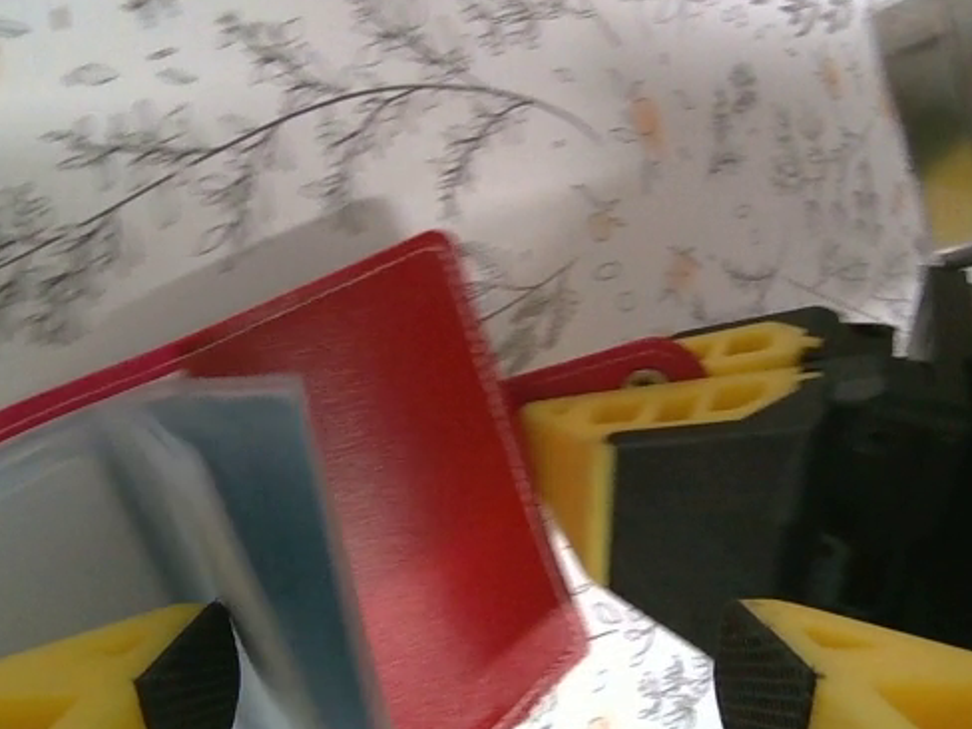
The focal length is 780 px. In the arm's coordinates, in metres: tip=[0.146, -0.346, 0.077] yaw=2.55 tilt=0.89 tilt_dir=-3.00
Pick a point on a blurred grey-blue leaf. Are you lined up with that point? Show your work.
Blurred grey-blue leaf: at (245, 552)
Spot straight below the gripper: (237, 569)
Offset right in the picture ≈ -0.010 m
Offset up in the picture ≈ 0.008 m
Picture right, in the arm's axes = (cos(yaw), sin(yaw)) = (cos(2.55), sin(2.55)) = (-0.830, 0.558)
Picture up, in the arm's axes = (-sin(yaw), cos(yaw)) = (-0.558, -0.830)
Move = offset right × picture right + offset up × picture up = -0.010 × (-0.830, 0.558) + 0.008 × (-0.558, -0.830) = (0.004, -0.012) m
Goal = tip + move = (0.146, -0.346) + (0.004, -0.012) = (0.150, -0.358) m
Distance to move = √(0.004² + (-0.012)²) = 0.013 m
Lined up (within 0.02 m)? 0.013 < 0.02, so yes
